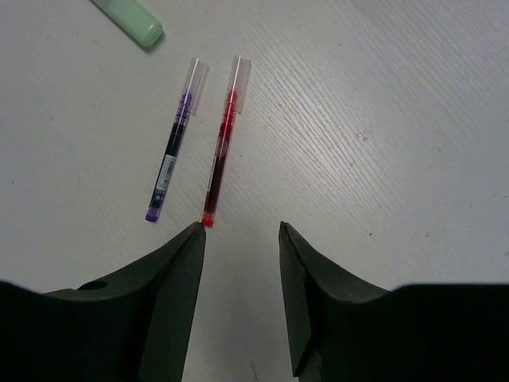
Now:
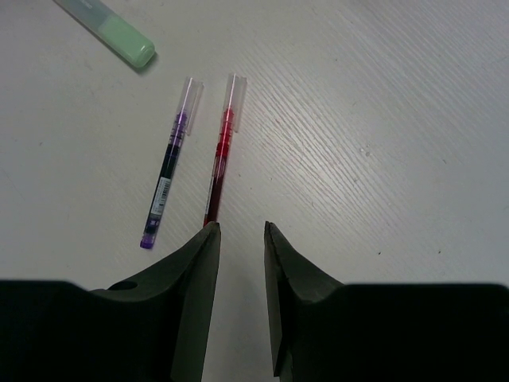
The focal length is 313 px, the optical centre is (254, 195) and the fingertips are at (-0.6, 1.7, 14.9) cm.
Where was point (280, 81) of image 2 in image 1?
[283, 64]
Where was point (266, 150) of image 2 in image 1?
[268, 131]
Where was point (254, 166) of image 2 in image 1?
[255, 147]
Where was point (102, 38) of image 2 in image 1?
[111, 16]
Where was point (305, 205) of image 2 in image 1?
[303, 186]
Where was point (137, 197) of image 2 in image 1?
[143, 173]
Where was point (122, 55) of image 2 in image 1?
[130, 34]
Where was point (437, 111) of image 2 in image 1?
[435, 100]
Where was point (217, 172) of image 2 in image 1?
[219, 152]
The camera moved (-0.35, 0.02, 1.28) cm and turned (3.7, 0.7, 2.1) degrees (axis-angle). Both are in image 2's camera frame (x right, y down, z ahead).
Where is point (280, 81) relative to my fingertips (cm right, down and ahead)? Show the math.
Same point in image 1: (283, 64)
Lens distortion: small
Corrected for the turn = (283, 64) rotated by (-3.7, -0.7, -2.1) degrees = (274, 86)
Shift in x = 274 - 280 = -6 px, too small to triangulate
Depth by eye ≈ 25.1 cm
Right of the camera = (x - centre x) × depth / focal length = (280 - 254) × 25.1 / 313 = 2.1 cm
Down from the camera = (y - centre y) × depth / focal length = (81 - 195) × 25.1 / 313 = -9.1 cm
Offset = (right, down, depth) - fingertips = (2.1, -9.1, 25.1) - (-0.6, 1.7, 14.9) = (2.7, -10.8, 10.2) cm
Between the fingers? no
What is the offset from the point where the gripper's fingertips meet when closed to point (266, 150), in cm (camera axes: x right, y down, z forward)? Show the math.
Same point in image 1: (268, 131)
Lens distortion: small
Corrected for the turn = (268, 131) rotated by (-3.7, -0.7, -2.1) degrees = (262, 151)
Shift in x = 262 - 266 = -4 px, too small to triangulate
Depth by eye ≈ 24.8 cm
Right of the camera = (x - centre x) × depth / focal length = (266 - 254) × 24.8 / 313 = 1.0 cm
Down from the camera = (y - centre y) × depth / focal length = (150 - 195) × 24.8 / 313 = -3.6 cm
Offset = (right, down, depth) - fingertips = (1.0, -3.6, 24.8) - (-0.6, 1.7, 14.9) = (1.6, -5.3, 9.9) cm
Between the fingers? no
